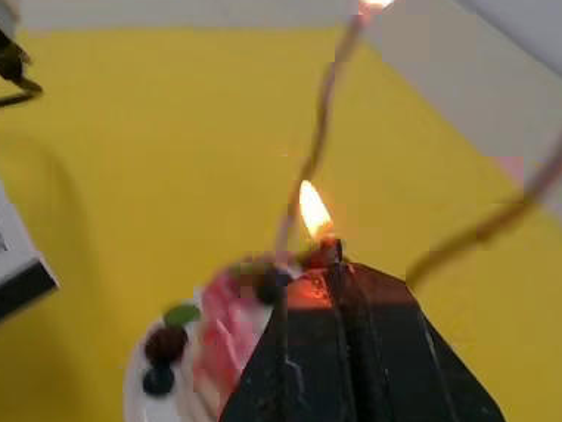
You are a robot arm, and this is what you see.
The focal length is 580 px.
(1) Point <12, 254> is how far from point <331, 416>?
[A] 251 millimetres
[B] 141 millimetres
Solution: B
(2) I need to know which is nearer the camera, point <136, 412> or point <12, 254>.
[A] point <136, 412>
[B] point <12, 254>
Solution: B
(3) Of point <419, 117> and point <422, 353>, which sits deeper in the scene?
[A] point <422, 353>
[B] point <419, 117>
Solution: B
(4) How far back from the lens is point <87, 248>?
[A] 795 millimetres
[B] 302 millimetres
[C] 490 millimetres
[D] 1290 millimetres
Solution: B
